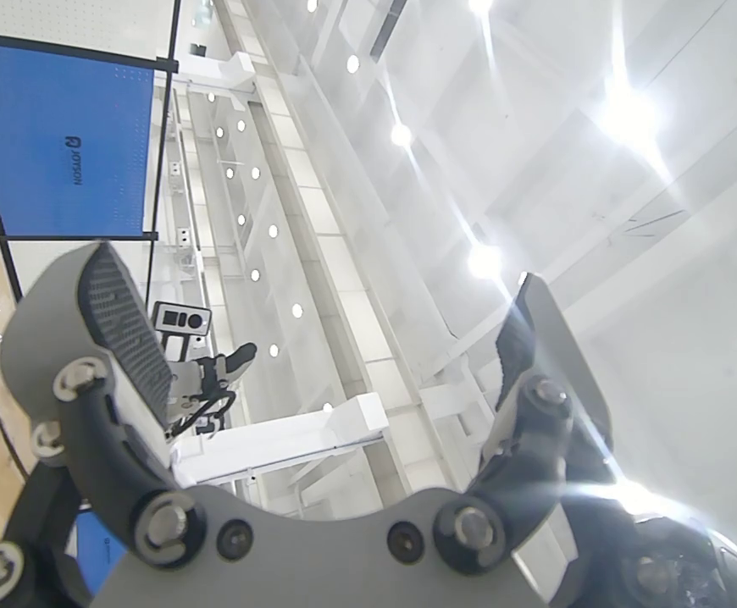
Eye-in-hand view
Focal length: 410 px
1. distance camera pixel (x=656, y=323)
Approximately 3.96 metres.
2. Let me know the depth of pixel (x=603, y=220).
Approximately 4.14 metres.
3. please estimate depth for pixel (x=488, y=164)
Approximately 4.89 metres.
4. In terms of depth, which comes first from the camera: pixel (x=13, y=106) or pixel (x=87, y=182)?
Pixel (x=13, y=106).
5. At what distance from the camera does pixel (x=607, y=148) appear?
Approximately 4.01 metres.
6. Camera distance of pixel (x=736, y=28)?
Approximately 3.11 metres.
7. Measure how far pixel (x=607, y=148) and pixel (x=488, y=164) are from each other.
Approximately 1.26 metres.
